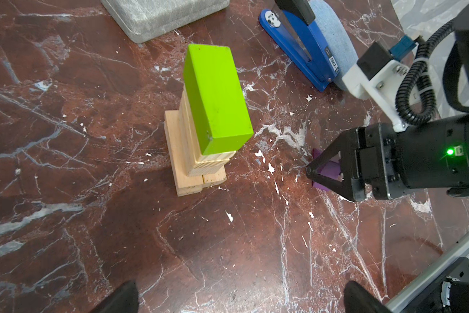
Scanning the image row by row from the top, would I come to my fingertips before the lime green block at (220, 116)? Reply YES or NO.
NO
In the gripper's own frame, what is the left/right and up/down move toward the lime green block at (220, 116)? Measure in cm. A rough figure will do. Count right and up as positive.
-1, 6
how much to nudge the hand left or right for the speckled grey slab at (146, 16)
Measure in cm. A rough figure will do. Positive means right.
-10
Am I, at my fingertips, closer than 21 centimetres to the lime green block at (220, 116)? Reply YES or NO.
YES
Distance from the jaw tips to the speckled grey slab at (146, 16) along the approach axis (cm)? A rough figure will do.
20
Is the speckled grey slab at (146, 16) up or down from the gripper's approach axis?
up
